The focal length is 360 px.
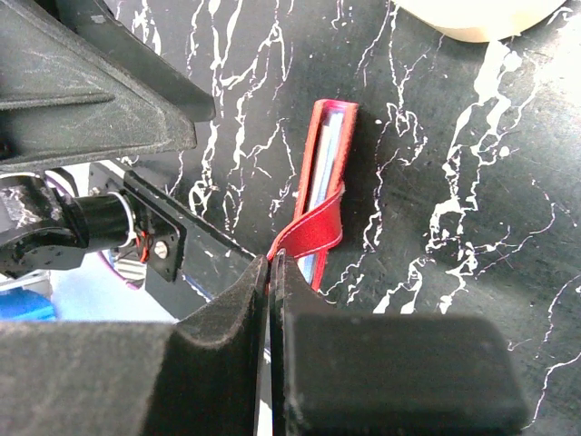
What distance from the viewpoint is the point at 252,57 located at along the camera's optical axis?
0.890 feet

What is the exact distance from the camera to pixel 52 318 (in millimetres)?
647

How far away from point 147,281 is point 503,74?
0.404 meters

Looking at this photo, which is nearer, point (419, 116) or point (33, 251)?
point (419, 116)

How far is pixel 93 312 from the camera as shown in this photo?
0.550 m

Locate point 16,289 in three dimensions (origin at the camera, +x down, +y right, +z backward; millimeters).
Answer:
(123, -496, -638)

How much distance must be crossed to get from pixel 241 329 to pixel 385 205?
0.566ft

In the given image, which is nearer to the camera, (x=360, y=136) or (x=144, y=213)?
(x=360, y=136)

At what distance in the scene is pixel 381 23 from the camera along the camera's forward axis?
0.208 m

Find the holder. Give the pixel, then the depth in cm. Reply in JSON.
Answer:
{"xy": [329, 173], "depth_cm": 21.3}

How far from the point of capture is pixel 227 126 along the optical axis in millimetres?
300

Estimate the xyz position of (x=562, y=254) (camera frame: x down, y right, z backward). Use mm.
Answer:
(16, 134, -174)

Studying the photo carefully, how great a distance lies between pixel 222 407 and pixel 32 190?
13.72 inches

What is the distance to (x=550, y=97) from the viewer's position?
16.7 centimetres

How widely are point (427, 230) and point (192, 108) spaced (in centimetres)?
16.1

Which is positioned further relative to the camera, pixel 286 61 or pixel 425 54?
pixel 286 61

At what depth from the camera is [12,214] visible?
0.992 ft

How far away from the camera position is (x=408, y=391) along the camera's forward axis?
30mm
